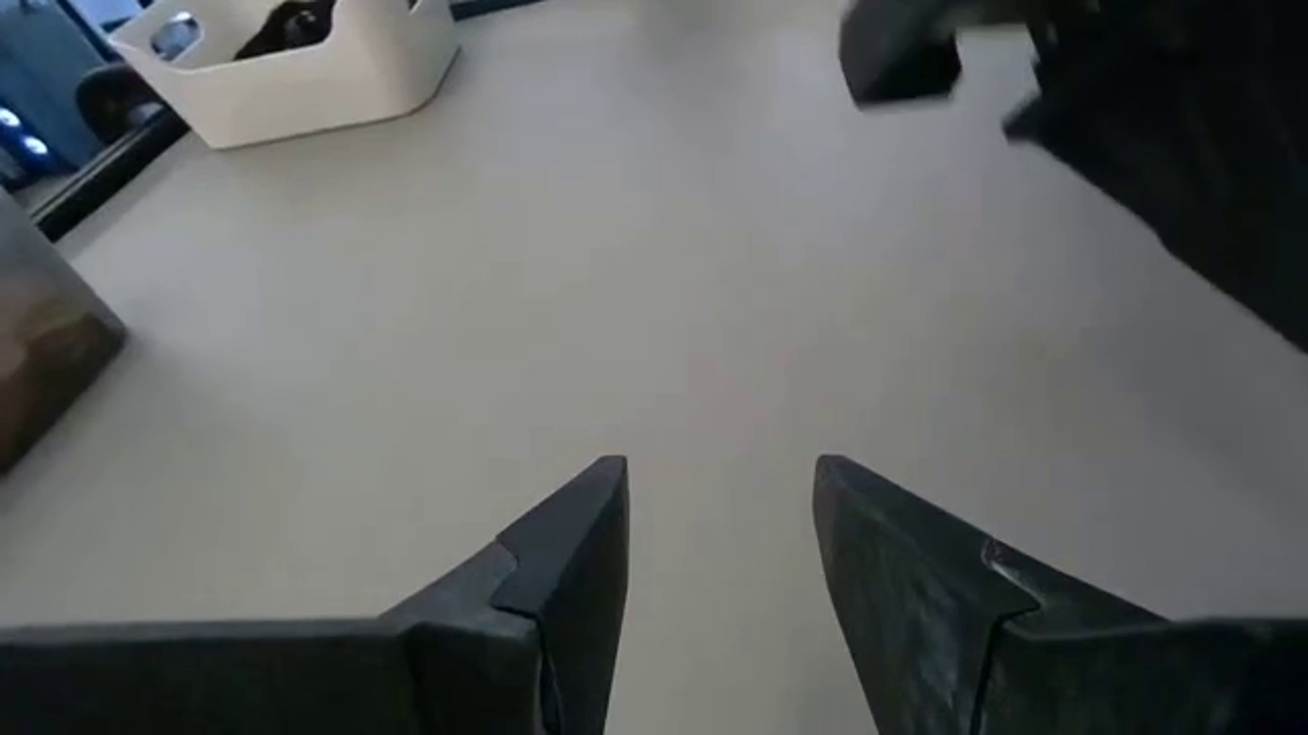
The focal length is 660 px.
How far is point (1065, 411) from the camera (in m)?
0.209
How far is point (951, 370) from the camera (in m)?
0.228
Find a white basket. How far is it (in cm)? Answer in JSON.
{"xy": [356, 80], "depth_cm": 42.6}
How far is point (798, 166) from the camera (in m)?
0.322
